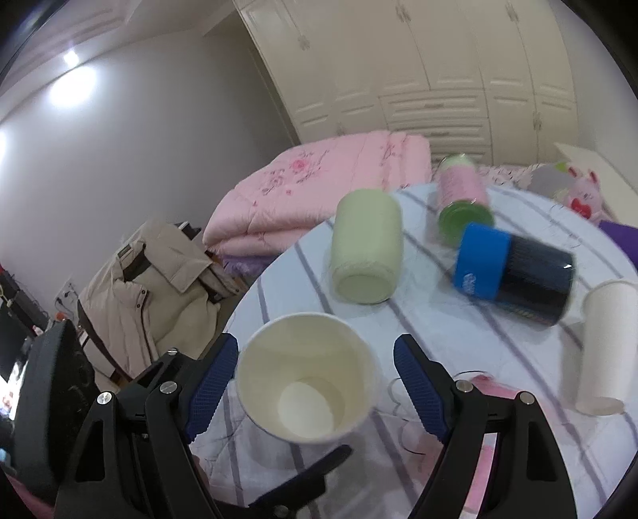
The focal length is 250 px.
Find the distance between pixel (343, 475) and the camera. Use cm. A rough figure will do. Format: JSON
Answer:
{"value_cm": 13}
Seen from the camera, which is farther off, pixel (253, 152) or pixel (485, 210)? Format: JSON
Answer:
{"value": "pixel (253, 152)"}
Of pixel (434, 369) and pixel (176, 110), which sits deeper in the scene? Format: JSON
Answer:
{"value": "pixel (176, 110)"}
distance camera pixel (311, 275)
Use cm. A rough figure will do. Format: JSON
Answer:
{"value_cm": 30}
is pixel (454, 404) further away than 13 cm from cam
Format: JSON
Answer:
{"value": false}
